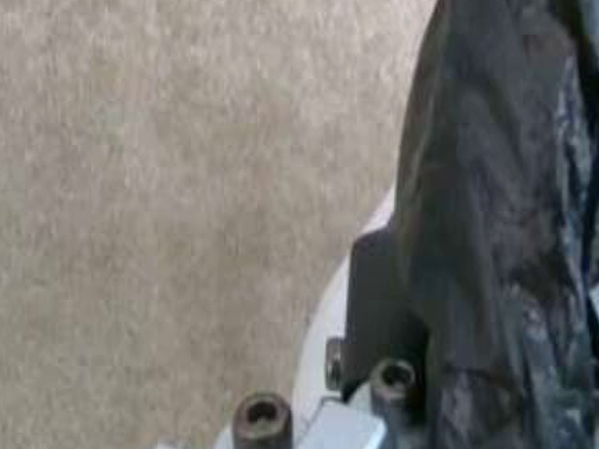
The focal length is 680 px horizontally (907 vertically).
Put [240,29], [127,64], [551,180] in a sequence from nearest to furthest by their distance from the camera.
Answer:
[551,180] → [127,64] → [240,29]

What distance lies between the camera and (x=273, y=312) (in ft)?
1.496

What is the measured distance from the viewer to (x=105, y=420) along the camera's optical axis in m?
0.400

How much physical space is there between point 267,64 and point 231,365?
0.159 metres

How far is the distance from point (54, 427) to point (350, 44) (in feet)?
0.931

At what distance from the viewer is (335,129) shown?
1.638 ft

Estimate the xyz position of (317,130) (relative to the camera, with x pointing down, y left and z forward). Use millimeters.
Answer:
(-51, -14, 492)

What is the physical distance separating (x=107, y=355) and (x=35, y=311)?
4.2 cm

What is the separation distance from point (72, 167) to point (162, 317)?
8.3cm

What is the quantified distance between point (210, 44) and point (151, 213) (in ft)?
0.318

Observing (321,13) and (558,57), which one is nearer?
(558,57)

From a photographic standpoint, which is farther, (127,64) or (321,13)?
(321,13)

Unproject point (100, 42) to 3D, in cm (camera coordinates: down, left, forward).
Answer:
(-8.3, 11.9, 42.9)

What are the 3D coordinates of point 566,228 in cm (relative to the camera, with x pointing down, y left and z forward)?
(0.0, -3.6, 8.7)

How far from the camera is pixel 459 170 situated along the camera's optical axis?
9.4cm

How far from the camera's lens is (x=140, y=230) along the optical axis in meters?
0.424

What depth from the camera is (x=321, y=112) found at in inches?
19.50

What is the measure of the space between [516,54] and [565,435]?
0.131 ft

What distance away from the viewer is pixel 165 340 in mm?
422

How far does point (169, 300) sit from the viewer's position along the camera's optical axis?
0.426m

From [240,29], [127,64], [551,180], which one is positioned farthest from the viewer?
[240,29]

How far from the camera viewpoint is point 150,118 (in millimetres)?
436
